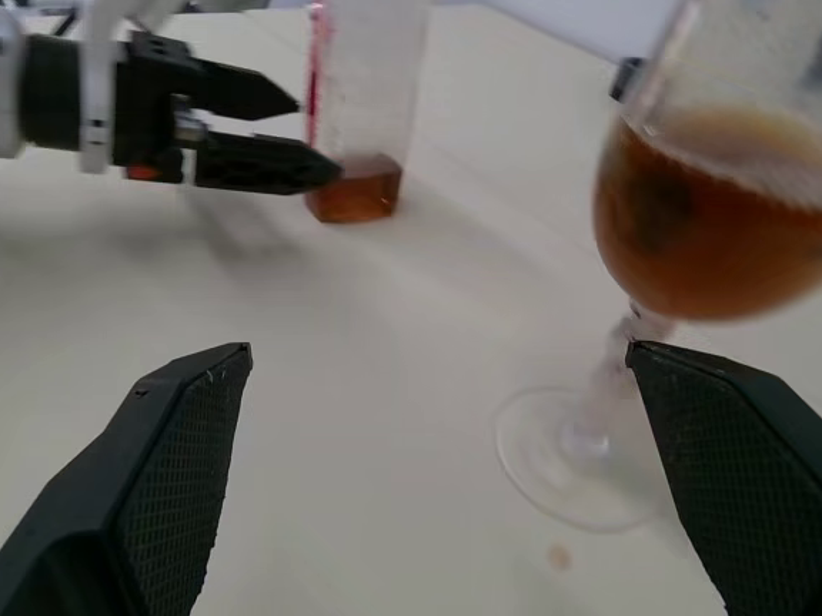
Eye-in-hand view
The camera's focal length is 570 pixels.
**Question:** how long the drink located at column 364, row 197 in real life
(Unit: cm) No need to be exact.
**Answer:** ~5 cm

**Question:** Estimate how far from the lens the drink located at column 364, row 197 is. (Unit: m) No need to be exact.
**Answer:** ~0.33 m

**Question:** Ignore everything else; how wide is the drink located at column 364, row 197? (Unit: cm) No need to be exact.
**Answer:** ~3 cm

